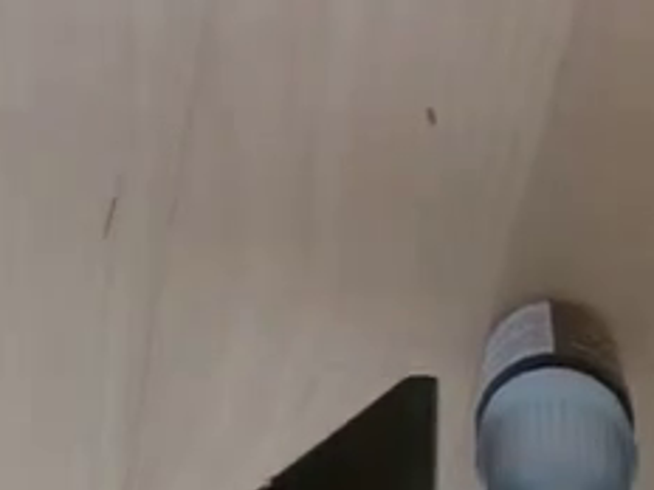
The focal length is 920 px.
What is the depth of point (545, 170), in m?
0.122
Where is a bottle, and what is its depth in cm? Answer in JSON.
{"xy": [553, 406], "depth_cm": 9.3}
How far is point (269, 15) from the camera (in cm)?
11.9
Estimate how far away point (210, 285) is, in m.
0.128
